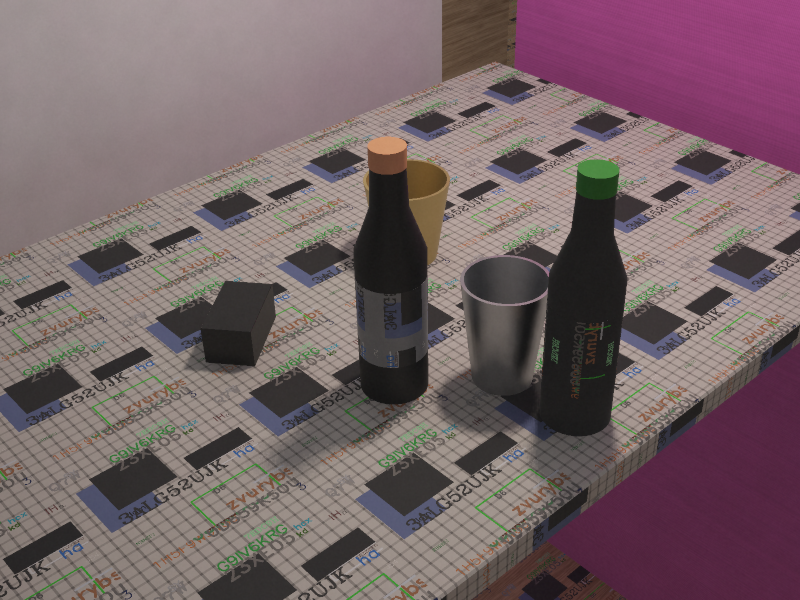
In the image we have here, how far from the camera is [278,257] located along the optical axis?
1.10 m

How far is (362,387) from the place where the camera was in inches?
36.20

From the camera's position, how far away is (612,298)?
794mm

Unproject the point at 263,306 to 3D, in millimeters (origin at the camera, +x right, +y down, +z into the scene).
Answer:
(-125, 6, 968)

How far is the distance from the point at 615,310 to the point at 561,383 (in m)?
0.08

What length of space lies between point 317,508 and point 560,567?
49.77 inches

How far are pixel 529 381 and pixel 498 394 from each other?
30mm

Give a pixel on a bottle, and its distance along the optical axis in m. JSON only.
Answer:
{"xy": [585, 310], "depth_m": 0.796}

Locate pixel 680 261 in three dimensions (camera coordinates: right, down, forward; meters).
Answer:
(0.288, -0.039, 1.081)

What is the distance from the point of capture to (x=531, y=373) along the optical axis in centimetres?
91.2

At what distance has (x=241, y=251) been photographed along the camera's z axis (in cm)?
111.5

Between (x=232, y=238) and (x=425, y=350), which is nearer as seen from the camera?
(x=425, y=350)

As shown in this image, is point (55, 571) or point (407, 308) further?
point (407, 308)

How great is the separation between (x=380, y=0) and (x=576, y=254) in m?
0.83

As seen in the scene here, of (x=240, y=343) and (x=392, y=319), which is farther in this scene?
(x=240, y=343)

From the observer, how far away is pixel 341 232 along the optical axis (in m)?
1.14

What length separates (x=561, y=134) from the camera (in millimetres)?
1329

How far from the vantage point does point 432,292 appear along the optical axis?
3.428 feet
